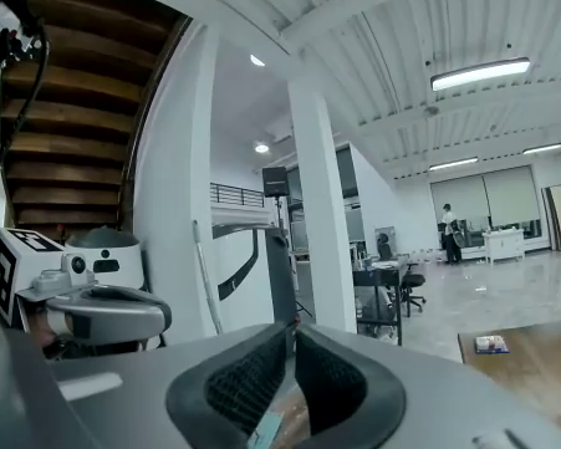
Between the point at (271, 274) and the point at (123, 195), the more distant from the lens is the point at (123, 195).
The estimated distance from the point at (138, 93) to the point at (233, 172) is 6.55 metres.
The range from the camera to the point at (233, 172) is 7.54 metres.
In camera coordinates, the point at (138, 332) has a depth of 0.11 metres.
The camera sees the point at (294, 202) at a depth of 8.11 metres.
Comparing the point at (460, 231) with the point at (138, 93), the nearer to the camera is the point at (138, 93).
